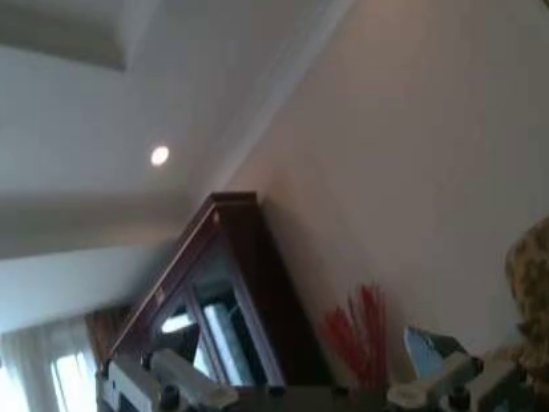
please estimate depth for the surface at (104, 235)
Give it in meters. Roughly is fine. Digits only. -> 2.9
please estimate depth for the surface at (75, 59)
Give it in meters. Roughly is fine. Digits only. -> 2.0
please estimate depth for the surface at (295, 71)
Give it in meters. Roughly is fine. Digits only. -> 2.8
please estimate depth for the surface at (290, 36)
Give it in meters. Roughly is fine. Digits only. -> 2.7
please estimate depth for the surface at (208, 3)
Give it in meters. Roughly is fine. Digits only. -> 2.2
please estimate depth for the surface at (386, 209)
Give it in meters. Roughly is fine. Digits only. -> 2.4
